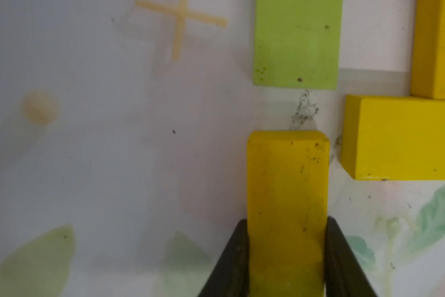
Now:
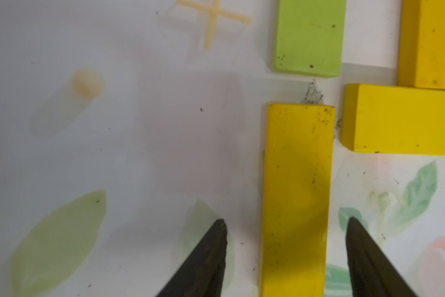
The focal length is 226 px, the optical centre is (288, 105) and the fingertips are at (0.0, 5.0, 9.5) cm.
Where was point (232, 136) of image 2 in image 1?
[211, 162]
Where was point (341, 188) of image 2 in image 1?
[342, 214]
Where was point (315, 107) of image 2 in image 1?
[303, 142]
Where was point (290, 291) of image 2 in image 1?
out of view
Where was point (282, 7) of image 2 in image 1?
[260, 6]
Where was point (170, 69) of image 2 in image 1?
[133, 87]
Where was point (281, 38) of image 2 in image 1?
[260, 46]
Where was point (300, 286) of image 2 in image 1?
out of view
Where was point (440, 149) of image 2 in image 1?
out of view
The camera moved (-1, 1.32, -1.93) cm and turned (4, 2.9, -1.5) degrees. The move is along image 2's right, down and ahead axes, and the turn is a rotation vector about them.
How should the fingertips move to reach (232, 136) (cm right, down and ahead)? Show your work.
In image 1: (211, 162)
Lens distortion: small
Without the rotation = (211, 162) rotated by (-4, -2.9, 1.5) degrees = (195, 178)
Shift in y = 178 - 136 = 42 px
Pixels from centre = 178 - 105 = 73 px
Depth = (focal length * move down - pixels from centre * move ahead) / shift = (226 * 1.32 - 73 * (-1.93)) / 42 = (298.32 - (-140.89)) / 42 = 439.21 / 42 = 10.5 cm
Right of the camera = (x - centre x) * depth / focal length = (232 - 288) * 10.5 / 226 = -2.6 cm
Down from the camera = (y - centre y) * depth / focal length = (136 - 105) * 10.5 / 226 = 1.4 cm
Offset = (right, down, depth) - fingertips = (-2.6, 1.4, 10.5) - (0.0, 5.0, 9.5) = (-2.6, -3.6, 1.0) cm
Between the fingers? no
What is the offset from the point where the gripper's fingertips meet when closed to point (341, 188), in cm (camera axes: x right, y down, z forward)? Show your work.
In image 1: (342, 214)
Lens distortion: small
Without the rotation = (342, 214) rotated by (-4, -2.9, 1.5) degrees = (329, 234)
Shift in y = 234 - 188 = 46 px
Pixels from centre = 234 - 105 = 129 px
Depth = (focal length * move down - pixels from centre * move ahead) / shift = (226 * 1.32 - 129 * (-1.93)) / 46 = (298.32 - (-248.97)) / 46 = 547.29 / 46 = 11.9 cm
Right of the camera: about 2.8 cm
Down from the camera: about 4.1 cm
Offset = (right, down, depth) - fingertips = (2.8, 4.1, 11.9) - (0.0, 5.0, 9.5) = (2.8, -0.9, 2.4) cm
Between the fingers? no
